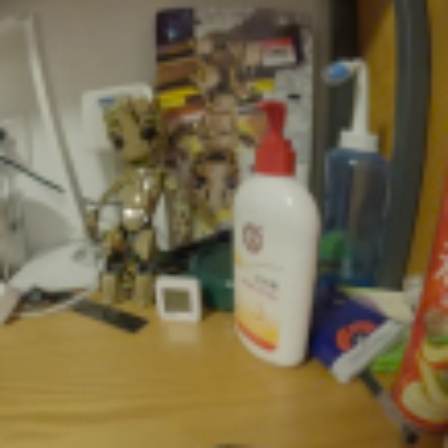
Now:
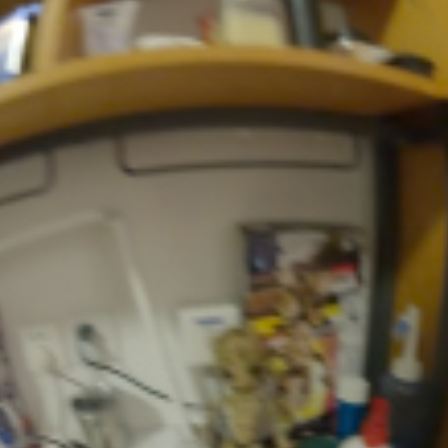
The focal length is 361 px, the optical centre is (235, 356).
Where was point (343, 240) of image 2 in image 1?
[279, 16]
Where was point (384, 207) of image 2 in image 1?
[337, 4]
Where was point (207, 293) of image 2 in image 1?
[123, 82]
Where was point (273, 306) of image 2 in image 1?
[187, 77]
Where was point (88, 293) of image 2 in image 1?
[4, 100]
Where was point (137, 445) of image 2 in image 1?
[34, 259]
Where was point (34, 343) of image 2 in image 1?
out of view
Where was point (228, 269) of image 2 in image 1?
[148, 57]
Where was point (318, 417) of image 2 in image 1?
hidden
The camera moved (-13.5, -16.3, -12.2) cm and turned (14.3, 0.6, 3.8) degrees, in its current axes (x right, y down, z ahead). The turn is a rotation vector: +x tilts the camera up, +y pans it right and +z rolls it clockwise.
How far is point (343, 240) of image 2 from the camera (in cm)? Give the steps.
Match in image 1: (279, 16)
Lens distortion: too large to triangulate
Depth by eye ≈ 49.2 cm
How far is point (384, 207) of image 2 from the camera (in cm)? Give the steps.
Match in image 1: (337, 4)
Lens distortion: too large to triangulate
Depth by eye ≈ 51.2 cm
